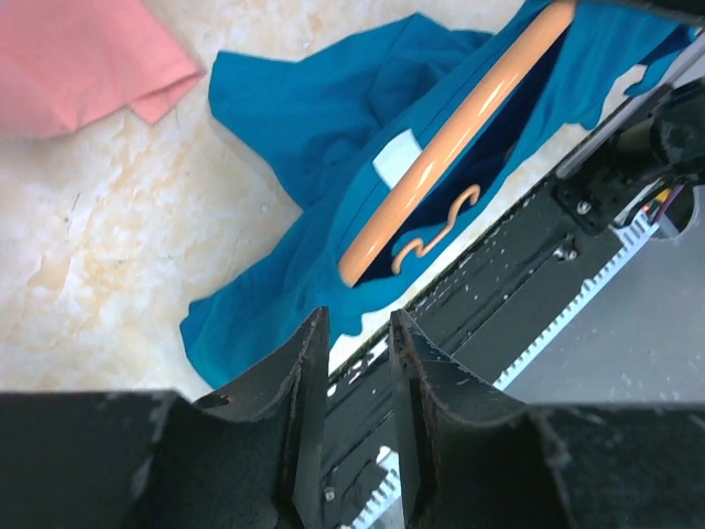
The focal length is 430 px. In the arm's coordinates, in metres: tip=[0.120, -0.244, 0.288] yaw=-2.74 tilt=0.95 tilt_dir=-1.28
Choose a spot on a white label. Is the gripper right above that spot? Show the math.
White label: at (400, 153)
Where the gripper would land: (348, 315)
Offset right in the picture: about 0.028 m
Offset up in the picture: about 0.079 m
Picture right, in the arm's axes = (cos(yaw), sin(yaw)) = (cos(-2.74), sin(-2.74)) = (-0.920, -0.391)
Picture up, in the arm's axes = (-sin(yaw), cos(yaw)) = (0.391, -0.920)
Move = offset right * picture right + offset up * picture up = 0.028 * (-0.920, -0.391) + 0.079 * (0.391, -0.920) = (0.005, -0.084) m
Goal = tip + move = (0.120, -0.244) + (0.005, -0.084) = (0.125, -0.328) m
Length of the move = sqrt(0.005^2 + (-0.084)^2) = 0.084 m
Lined up (within 0.02 m)? 0.084 >= 0.02, so no
